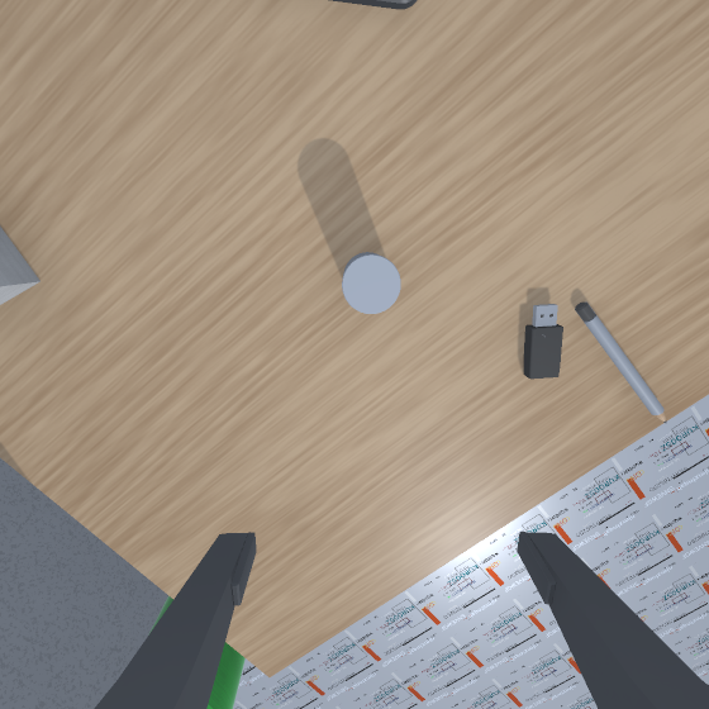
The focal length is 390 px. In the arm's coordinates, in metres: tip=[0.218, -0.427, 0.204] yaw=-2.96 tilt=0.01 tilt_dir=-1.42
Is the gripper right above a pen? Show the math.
Pen: at (621, 360)
Going straight down, the gripper lands at: (365, 369)
Error right in the picture ≈ 0.149 m
Error up in the picture ≈ 0.009 m
Picture right, in the arm's axes = (cos(yaw), sin(yaw)) = (cos(-2.96), sin(-2.96)) = (-0.984, -0.181)
Picture up, in the arm's axes = (-sin(yaw), cos(yaw)) = (0.181, -0.984)
Move = error right · picture right + error up · picture up = 0.149 · (-0.984, -0.181) + 0.009 · (0.181, -0.984) = (-0.145, -0.036) m
Target = tip + move = (0.218, -0.427) + (-0.145, -0.036) = (0.073, -0.463) m
Distance to move = √((-0.145)² + (-0.036)²) = 0.149 m
Lined up (within 0.02 m)? 0.149 ≥ 0.02, so no
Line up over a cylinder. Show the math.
Cylinder: at (370, 282)
Going straight down, the gripper lands at: (365, 369)
Error right in the picture ≈ -0.001 m
Error up in the picture ≈ 0.056 m
Picture right, in the arm's axes = (cos(yaw), sin(yaw)) = (cos(-2.96), sin(-2.96)) = (-0.984, -0.181)
Picture up, in the arm's axes = (-sin(yaw), cos(yaw)) = (0.181, -0.984)
Move = error right · picture right + error up · picture up = -0.001 · (-0.984, -0.181) + 0.056 · (0.181, -0.984) = (0.011, -0.055) m
Target = tip + move = (0.218, -0.427) + (0.011, -0.055) = (0.229, -0.482) m
Distance to move = √(0.011² + (-0.055)²) = 0.056 m
Lined up before the move (within 0.02 m)? 0.056 ≥ 0.02, so no
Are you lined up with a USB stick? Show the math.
USB stick: at (543, 343)
Going straight down, the gripper lands at: (365, 369)
Error right in the picture ≈ 0.100 m
Error up in the picture ≈ 0.019 m
Picture right, in the arm's axes = (cos(yaw), sin(yaw)) = (cos(-2.96), sin(-2.96)) = (-0.984, -0.181)
Picture up, in the arm's axes = (-sin(yaw), cos(yaw)) = (0.181, -0.984)
Move = error right · picture right + error up · picture up = 0.100 · (-0.984, -0.181) + 0.019 · (0.181, -0.984) = (-0.095, -0.037) m
Target = tip + move = (0.218, -0.427) + (-0.095, -0.037) = (0.123, -0.464) m
Distance to move = √((-0.095)² + (-0.037)²) = 0.102 m
Lined up (within 0.02 m)? 0.102 ≥ 0.02, so no
